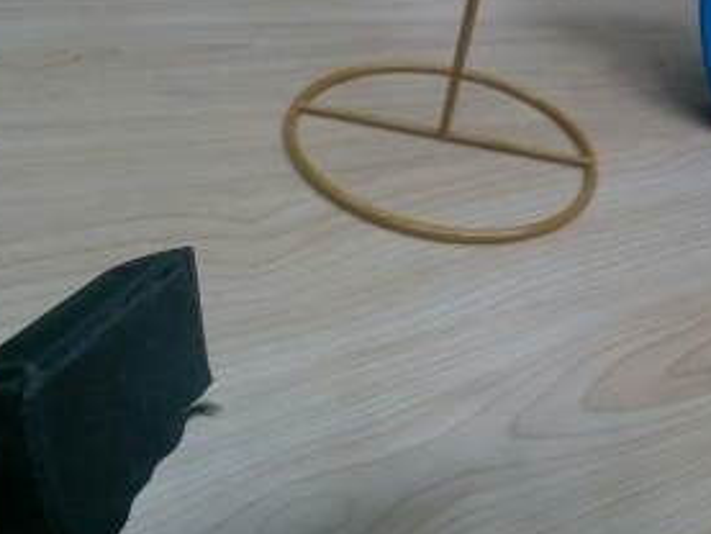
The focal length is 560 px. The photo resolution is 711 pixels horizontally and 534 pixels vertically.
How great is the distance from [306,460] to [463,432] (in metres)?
0.05

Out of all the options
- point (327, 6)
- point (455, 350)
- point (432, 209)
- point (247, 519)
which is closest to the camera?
point (247, 519)

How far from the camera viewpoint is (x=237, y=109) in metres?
0.29

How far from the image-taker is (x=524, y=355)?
0.19 meters

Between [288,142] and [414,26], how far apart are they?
0.18m

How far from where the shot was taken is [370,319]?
0.20m

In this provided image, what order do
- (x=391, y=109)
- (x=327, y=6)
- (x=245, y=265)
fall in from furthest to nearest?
(x=327, y=6) > (x=391, y=109) > (x=245, y=265)

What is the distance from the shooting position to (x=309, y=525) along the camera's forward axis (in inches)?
5.80

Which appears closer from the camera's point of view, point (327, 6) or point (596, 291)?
point (596, 291)

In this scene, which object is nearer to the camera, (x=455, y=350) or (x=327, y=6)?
(x=455, y=350)

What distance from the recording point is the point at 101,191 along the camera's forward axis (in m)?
0.24

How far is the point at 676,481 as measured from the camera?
158 millimetres

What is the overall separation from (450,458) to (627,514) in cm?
5.2

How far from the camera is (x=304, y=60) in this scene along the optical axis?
0.34 m

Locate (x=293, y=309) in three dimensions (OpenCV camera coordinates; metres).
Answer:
(-0.021, 0.015, 0.198)

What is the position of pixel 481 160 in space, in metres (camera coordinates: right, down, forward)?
(0.063, -0.054, 0.274)

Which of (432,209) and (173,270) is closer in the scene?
(173,270)

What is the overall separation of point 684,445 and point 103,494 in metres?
0.17

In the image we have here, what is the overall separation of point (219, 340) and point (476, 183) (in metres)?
0.14

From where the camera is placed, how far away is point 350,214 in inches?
9.36

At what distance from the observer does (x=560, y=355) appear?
19.0 cm

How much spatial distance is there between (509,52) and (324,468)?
12.63 inches

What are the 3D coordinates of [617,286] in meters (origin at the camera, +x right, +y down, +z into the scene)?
(0.107, 0.008, 0.217)
